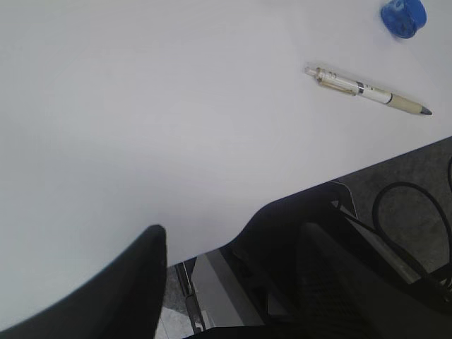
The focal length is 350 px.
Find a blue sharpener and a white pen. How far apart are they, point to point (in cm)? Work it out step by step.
Blue sharpener: at (403, 15), depth ≈ 34.3 cm
White pen: at (367, 90), depth ≈ 35.6 cm
Offset in the image plane ≈ 7.7 cm
Depth offset = 35.6 − 34.3 = 1.3 cm
Distance = √(offset in the image plane² + depth offset²) = √(7.7² + 1.3²) = 7.8 cm
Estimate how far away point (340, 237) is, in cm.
69.7
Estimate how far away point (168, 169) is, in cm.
32.5
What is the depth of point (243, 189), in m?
0.34
